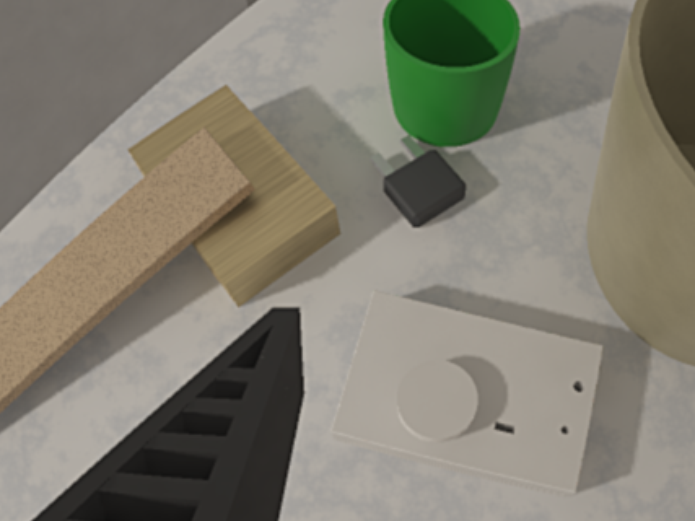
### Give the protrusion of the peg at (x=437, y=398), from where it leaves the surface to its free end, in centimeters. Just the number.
1.0

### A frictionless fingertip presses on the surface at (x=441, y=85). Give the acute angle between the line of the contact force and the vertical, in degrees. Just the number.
89

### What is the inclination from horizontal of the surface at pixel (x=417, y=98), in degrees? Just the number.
87

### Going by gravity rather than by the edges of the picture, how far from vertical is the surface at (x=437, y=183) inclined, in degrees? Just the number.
90

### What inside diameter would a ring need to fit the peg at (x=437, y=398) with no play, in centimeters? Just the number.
3.8

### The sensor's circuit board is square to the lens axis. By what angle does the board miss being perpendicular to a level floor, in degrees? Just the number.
65

